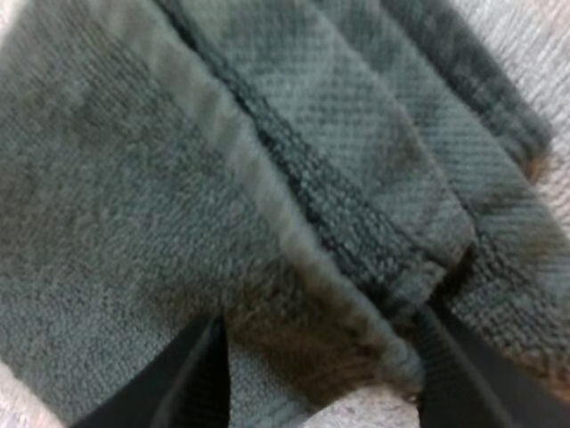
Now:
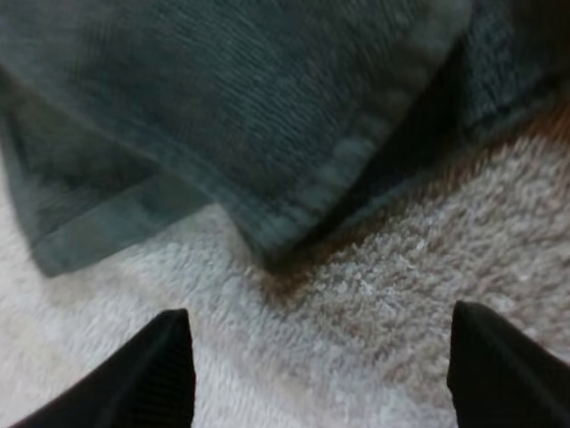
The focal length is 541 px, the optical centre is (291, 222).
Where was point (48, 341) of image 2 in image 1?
out of view
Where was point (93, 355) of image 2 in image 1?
out of view
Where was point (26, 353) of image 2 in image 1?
out of view
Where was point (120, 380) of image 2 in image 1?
on the gripper
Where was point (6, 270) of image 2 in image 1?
out of view
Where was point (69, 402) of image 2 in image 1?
on the gripper
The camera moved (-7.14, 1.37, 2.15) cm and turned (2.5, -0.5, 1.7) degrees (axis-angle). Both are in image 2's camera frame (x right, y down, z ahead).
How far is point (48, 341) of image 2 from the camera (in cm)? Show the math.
Same point in image 1: out of view, so can't triangulate
Depth by eye: about 21.7 cm
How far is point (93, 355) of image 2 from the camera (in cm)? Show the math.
Same point in image 1: out of view, so can't triangulate
Depth by eye: about 20.9 cm
